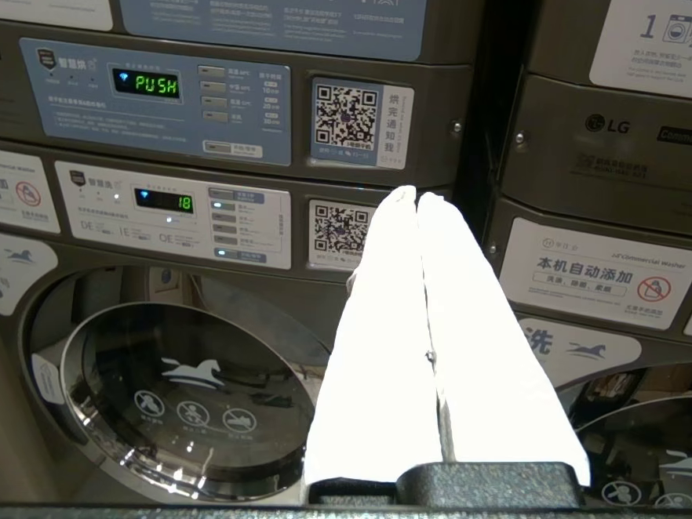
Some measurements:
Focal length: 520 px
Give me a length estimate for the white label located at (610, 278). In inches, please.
7.5 inches.

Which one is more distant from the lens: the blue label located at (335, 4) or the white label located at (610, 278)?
The white label.

